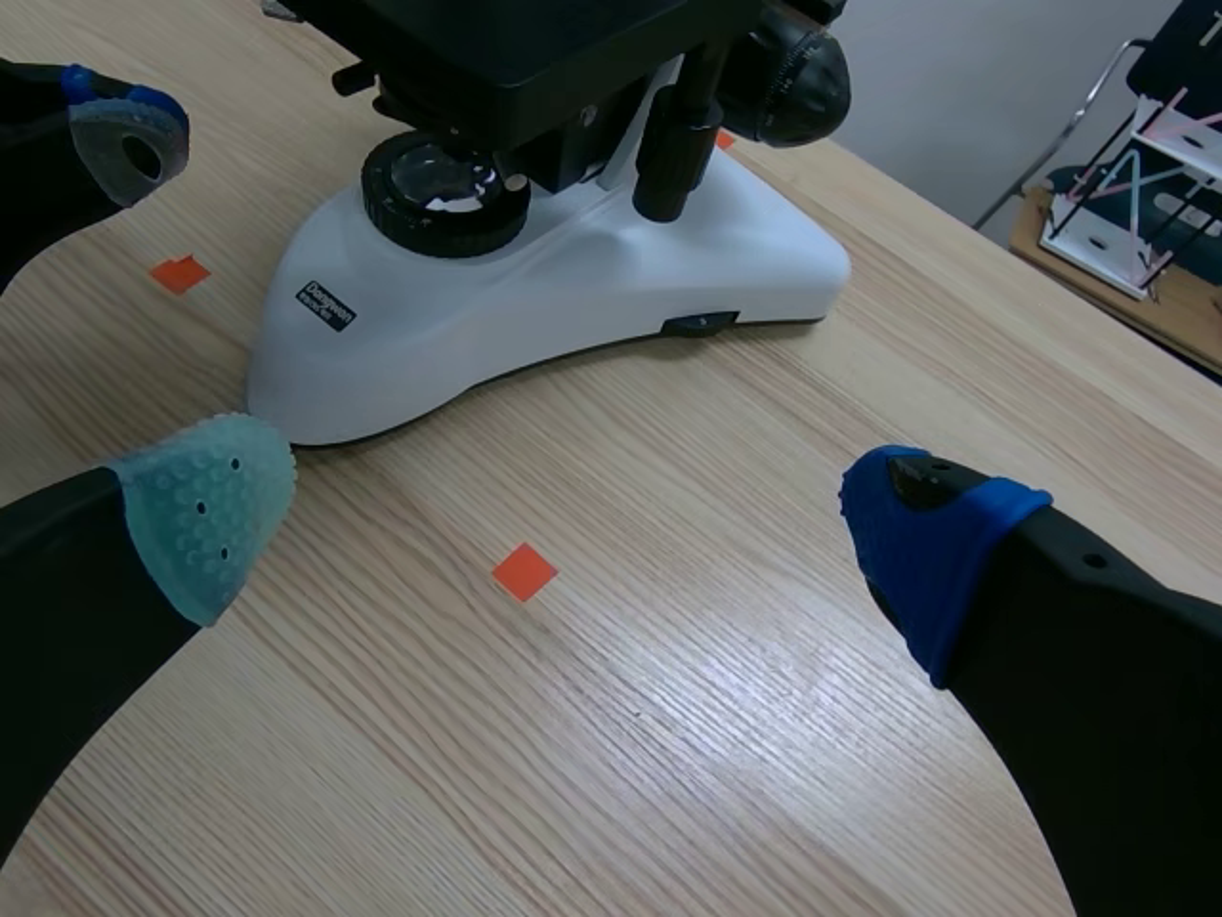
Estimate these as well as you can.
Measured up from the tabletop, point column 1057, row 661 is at 21.8 centimeters.
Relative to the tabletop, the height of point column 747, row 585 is 0.0 centimeters.
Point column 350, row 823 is 0.0 centimeters above the tabletop.
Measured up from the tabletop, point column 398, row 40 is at 18.2 centimeters.
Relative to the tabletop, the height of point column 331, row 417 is 2.8 centimeters.
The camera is 28.5 centimeters above the tabletop.
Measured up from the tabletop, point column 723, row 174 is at 6.1 centimeters.
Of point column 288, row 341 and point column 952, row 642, point column 288, row 341 is lower.
